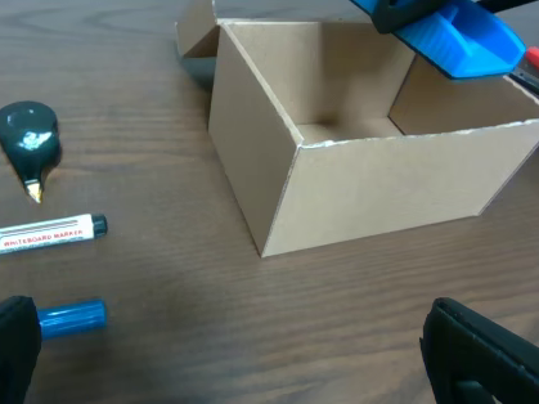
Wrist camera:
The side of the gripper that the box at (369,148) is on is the right.
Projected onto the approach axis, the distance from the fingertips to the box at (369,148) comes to 13.9 cm.
